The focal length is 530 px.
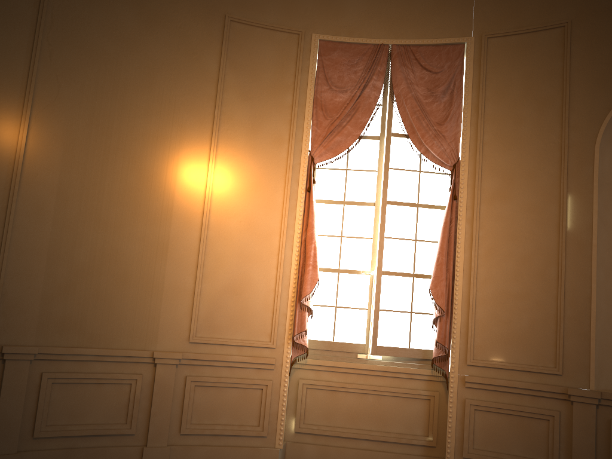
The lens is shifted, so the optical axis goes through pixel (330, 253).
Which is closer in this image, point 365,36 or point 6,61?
point 6,61

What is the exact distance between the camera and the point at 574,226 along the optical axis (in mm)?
4035

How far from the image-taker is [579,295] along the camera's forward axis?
3943mm

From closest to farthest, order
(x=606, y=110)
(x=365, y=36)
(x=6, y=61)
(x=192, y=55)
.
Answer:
(x=6, y=61) < (x=606, y=110) < (x=192, y=55) < (x=365, y=36)

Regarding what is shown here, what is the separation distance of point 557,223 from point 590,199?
28 cm

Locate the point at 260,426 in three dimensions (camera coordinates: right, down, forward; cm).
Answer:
(-56, 140, 430)

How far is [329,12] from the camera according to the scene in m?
4.80

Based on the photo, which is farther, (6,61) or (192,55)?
(192,55)

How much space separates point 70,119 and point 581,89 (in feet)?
12.9

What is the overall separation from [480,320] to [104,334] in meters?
2.91

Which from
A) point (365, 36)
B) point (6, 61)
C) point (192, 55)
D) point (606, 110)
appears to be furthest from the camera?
point (365, 36)

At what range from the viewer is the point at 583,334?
3891 mm

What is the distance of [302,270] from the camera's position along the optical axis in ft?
14.5

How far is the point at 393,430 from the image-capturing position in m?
4.50

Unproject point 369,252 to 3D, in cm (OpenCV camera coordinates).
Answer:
(34, -1, 473)

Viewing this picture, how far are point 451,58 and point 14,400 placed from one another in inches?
170

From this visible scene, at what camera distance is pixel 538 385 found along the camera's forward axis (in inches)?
156

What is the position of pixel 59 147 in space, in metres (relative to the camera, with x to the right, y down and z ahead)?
(-1.99, -0.78, 3.89)

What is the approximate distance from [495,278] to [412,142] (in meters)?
1.37

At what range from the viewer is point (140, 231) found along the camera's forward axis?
4.17 m

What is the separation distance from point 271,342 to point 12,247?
201 cm

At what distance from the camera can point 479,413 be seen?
4141 millimetres

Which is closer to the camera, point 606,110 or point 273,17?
point 606,110
